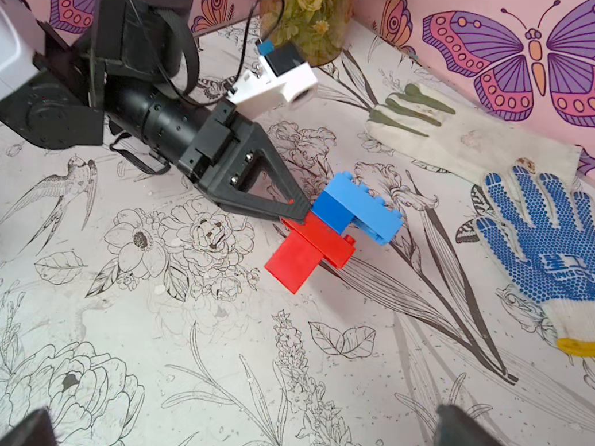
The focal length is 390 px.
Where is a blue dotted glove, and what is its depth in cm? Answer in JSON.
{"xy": [561, 270], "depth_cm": 42.1}
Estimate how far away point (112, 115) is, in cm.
34.8
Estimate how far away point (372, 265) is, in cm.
43.3
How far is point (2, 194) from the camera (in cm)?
49.5
